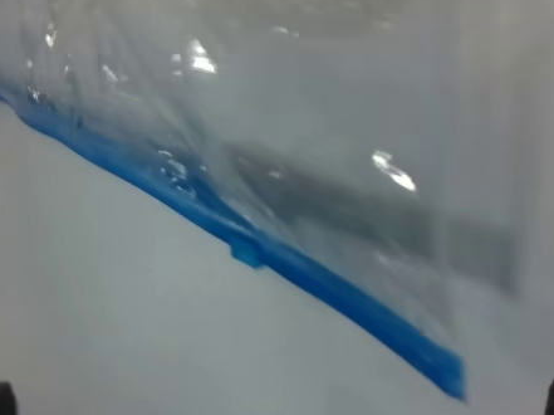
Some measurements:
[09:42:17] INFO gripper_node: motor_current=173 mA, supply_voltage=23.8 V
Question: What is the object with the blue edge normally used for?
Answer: Storing or carrying items

Question: If I'm looking through this camera, how far away is pixel [289, 71]?
Answer: 172 mm

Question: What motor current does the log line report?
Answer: 173 mA

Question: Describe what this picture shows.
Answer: A clear plastic bag or pouch with a blue zip-style edge and a small blue slider lies across a plain pale surface, with dark gripper tips just visible at the lower corners.

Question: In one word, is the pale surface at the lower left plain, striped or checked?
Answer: Plain

